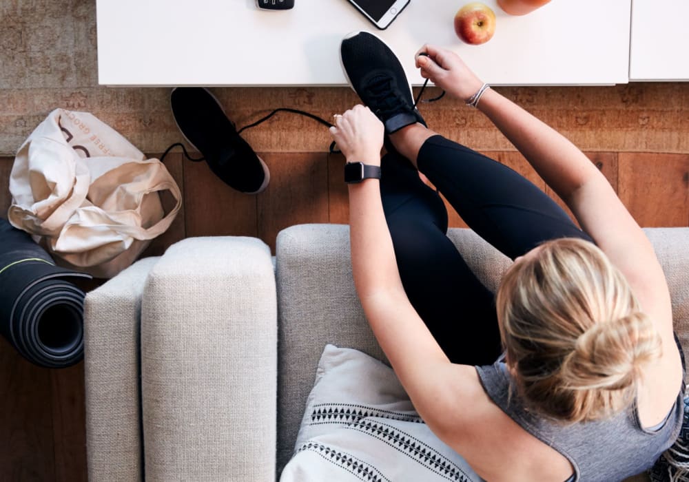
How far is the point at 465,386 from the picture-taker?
0.79 meters

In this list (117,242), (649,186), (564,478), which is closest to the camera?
(564,478)

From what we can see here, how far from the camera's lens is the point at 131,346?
1.00 metres

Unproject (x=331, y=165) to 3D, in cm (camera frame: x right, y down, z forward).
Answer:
(-3, -21, 146)

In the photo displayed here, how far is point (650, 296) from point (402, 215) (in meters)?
0.46

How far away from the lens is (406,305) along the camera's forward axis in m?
0.91

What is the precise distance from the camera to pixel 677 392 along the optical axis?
2.72 ft

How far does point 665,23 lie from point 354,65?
654 millimetres

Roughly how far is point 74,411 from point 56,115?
777 mm

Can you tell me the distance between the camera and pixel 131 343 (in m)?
1.00

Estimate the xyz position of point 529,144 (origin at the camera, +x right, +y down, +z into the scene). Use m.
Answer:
(0.37, -0.19, 1.06)

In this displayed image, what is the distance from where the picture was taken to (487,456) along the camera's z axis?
0.77 meters

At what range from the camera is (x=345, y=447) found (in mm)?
940

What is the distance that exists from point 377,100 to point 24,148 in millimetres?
836

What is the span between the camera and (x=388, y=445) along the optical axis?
3.10ft

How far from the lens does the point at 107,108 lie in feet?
4.68

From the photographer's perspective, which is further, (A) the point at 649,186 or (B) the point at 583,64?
(A) the point at 649,186

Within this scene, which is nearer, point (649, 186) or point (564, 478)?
point (564, 478)

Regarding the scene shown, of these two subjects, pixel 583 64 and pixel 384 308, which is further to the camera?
pixel 583 64

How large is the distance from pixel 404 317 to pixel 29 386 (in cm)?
112

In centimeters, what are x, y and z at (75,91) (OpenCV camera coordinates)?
(-71, -40, 142)

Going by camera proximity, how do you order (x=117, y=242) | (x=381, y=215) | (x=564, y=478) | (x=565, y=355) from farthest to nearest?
(x=117, y=242) → (x=381, y=215) → (x=564, y=478) → (x=565, y=355)

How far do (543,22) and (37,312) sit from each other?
1145mm
